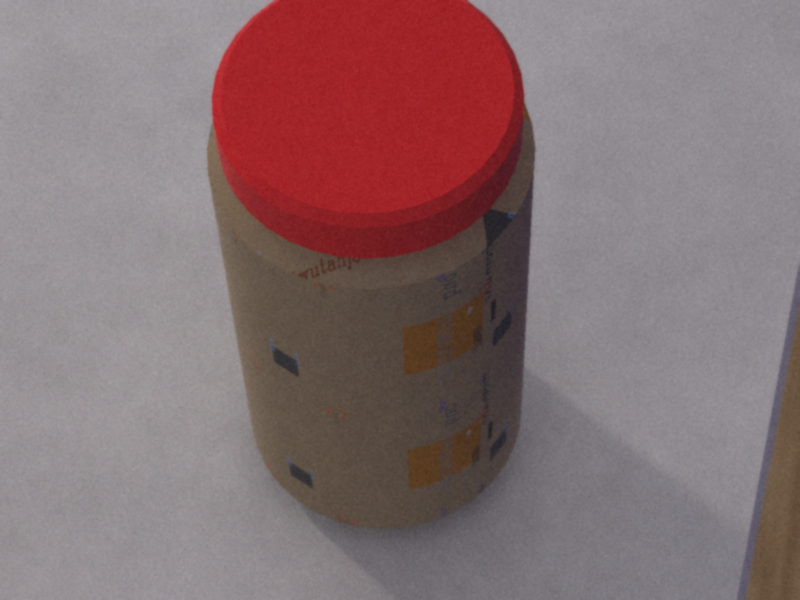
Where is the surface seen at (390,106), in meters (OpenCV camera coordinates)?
(-0.002, -0.038, 0.430)

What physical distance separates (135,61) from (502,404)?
6.55 inches

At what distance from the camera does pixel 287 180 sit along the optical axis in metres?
0.421

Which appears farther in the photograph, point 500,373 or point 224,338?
point 224,338

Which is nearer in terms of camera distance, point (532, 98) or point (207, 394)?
point (207, 394)

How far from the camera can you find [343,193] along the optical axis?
1.377 ft

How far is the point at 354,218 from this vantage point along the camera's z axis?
0.418 metres

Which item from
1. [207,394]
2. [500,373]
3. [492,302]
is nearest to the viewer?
[492,302]

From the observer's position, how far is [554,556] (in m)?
0.529

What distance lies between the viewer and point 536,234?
57.6cm

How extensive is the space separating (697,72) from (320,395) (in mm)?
180

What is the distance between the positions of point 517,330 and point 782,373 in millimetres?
98

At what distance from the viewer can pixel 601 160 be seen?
58.7 centimetres

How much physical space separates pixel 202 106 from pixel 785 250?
16.0 centimetres

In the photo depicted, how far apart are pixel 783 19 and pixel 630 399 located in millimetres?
127

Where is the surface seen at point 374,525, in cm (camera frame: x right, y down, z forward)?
(-0.6, 5.4, 52.6)

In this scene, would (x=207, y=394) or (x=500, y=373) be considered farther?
(x=207, y=394)

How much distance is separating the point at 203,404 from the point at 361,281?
0.131 metres

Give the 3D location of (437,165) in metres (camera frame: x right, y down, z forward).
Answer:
(0.007, -0.026, 0.422)

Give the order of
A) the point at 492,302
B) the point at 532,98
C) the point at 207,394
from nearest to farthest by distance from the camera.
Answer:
the point at 492,302, the point at 207,394, the point at 532,98

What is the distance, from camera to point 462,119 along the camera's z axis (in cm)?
42.8

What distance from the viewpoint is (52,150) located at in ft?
1.945

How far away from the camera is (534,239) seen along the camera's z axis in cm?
57.5
